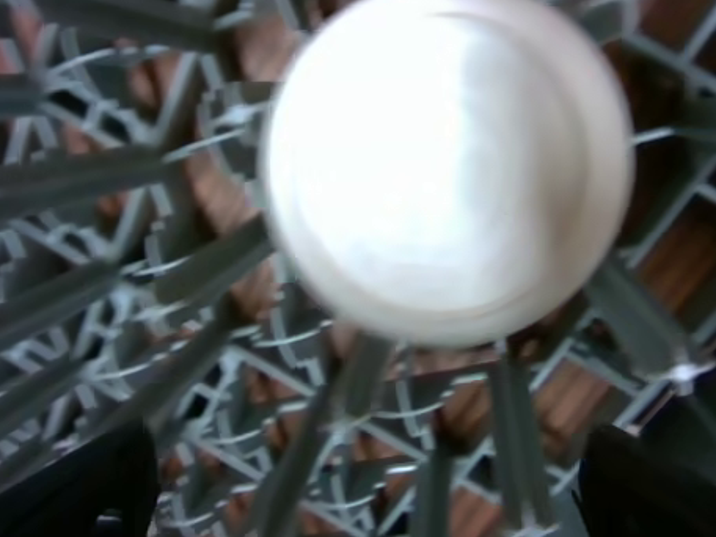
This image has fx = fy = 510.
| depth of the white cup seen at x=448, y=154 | 7.1 centimeters |
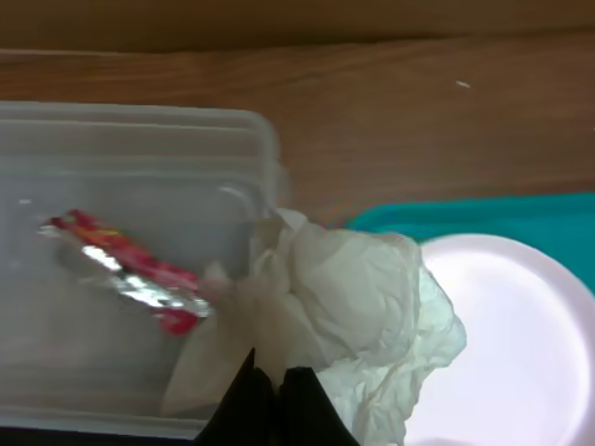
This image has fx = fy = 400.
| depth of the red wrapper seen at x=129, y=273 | 28.6 centimeters |
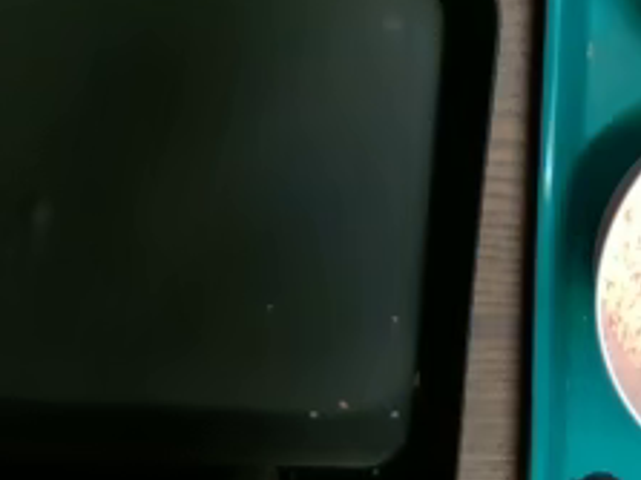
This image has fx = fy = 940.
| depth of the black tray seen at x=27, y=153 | 30.1 centimeters |
